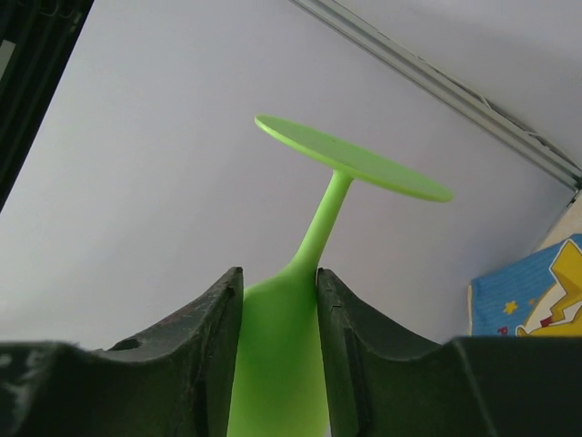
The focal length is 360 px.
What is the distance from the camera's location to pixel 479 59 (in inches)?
20.84

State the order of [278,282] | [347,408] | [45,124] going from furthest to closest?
[45,124]
[278,282]
[347,408]

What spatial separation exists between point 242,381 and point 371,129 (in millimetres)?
616

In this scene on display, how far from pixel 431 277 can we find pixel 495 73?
40.0 centimetres

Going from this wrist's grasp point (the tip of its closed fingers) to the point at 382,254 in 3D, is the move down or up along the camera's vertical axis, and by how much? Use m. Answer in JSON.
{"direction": "down", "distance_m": 0.048}

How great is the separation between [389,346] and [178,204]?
67.4cm

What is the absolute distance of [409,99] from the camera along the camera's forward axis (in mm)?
659

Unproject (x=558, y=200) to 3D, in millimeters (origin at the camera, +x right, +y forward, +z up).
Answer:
(538, 707, 41)

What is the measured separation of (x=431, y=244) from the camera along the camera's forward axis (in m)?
0.73

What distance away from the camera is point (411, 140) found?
67.7 centimetres

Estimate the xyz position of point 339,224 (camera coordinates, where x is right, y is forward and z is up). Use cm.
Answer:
(9.7, 71.5, -0.6)

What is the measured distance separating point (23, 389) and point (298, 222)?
678 millimetres

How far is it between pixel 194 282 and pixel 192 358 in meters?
0.71

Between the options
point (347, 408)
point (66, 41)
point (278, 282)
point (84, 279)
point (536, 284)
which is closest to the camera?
point (347, 408)

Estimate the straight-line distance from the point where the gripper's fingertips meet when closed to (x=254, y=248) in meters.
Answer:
0.57

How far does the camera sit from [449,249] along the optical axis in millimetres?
730

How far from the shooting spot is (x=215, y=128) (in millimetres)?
665

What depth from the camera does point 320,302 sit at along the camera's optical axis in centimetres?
12.3

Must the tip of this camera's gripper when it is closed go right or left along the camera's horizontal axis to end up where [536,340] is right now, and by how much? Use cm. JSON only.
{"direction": "right", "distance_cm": 2.8}

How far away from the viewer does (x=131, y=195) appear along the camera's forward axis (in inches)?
27.25

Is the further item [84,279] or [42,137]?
[84,279]

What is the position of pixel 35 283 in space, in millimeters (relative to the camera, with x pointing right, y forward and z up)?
(-532, 731, -129)

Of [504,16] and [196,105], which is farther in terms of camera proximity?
[196,105]

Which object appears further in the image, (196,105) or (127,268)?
(127,268)

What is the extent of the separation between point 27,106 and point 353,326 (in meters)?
2.49

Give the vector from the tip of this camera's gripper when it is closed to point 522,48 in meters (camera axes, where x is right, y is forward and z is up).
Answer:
(0.298, 0.299, 0.240)

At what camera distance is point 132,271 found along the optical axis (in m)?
0.73
